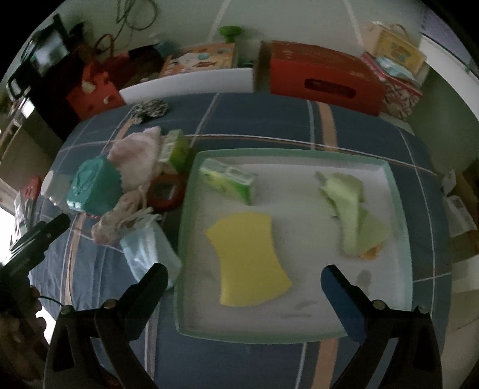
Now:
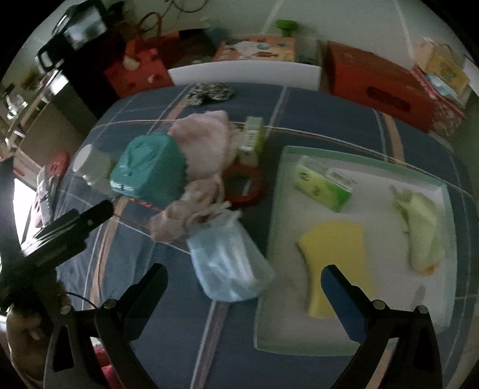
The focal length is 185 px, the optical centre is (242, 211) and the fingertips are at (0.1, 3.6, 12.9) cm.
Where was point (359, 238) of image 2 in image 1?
[266, 228]
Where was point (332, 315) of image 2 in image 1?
[244, 303]
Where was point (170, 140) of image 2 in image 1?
[105, 162]
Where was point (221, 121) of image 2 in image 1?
[153, 137]
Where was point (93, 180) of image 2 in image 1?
[57, 201]
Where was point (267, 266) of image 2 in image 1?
[175, 258]
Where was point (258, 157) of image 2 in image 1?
[176, 165]
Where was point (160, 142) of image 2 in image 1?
[98, 164]
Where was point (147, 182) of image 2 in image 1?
[89, 199]
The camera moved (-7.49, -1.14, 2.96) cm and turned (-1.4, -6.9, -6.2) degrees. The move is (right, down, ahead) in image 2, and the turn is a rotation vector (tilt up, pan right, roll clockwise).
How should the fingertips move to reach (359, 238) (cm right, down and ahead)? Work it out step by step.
Match in image 1: (266, 228)
Lens distortion: too large to triangulate
Depth by eye: about 16.0 cm
Right of the camera: about 12.0 cm
Down from the camera: about 2.8 cm
From the fingertips = (right, down, depth) - fingertips = (12.0, 2.8, 16.0) - (0.1, 3.6, 12.9) = (11.9, -0.8, 3.1) cm
Would closing now pinch that exact spot? no
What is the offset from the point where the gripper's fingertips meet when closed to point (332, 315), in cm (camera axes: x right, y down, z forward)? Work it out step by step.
Match in image 1: (244, 303)
Lens distortion: too large to triangulate
Depth by eye: about 14.1 cm
Right of the camera: about 8.6 cm
Down from the camera: about 10.0 cm
From the fingertips = (right, down, depth) - fingertips = (8.6, 10.0, 14.1) - (0.1, 3.6, 12.9) = (8.5, 6.4, 1.2) cm
Would closing now pinch that exact spot? no
